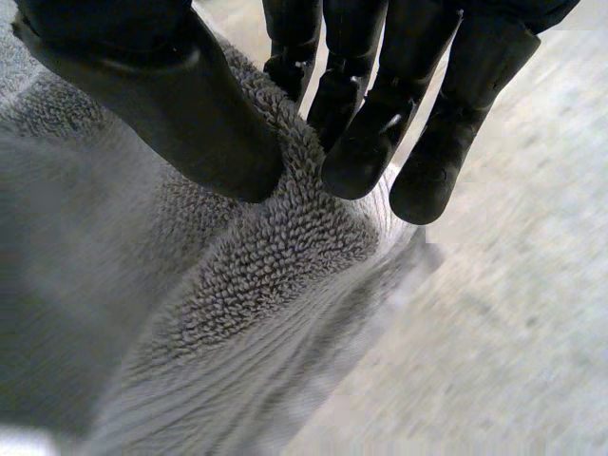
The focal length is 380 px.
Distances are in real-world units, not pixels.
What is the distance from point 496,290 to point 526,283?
4.6 centimetres

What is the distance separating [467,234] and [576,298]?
0.170 meters

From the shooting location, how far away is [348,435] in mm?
486

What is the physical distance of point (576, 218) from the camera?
57.7cm

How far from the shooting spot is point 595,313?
52.0 centimetres

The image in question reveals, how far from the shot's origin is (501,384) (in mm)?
495

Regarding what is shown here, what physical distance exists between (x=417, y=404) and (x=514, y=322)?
0.180 m

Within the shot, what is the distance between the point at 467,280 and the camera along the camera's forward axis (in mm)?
554

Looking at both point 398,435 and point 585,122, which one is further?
point 585,122

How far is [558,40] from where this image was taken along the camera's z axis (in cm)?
71.8

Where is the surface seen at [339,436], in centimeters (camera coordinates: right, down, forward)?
(5.1, 27.7, 48.6)

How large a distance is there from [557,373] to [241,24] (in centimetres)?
86.4

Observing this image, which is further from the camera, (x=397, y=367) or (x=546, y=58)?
(x=546, y=58)

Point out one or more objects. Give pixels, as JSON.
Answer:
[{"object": "towel", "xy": [275, 256]}]

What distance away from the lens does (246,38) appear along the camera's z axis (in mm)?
807

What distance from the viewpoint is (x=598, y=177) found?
1.968 feet

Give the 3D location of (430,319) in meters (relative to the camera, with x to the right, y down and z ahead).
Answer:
(0.187, 0.136, 0.537)
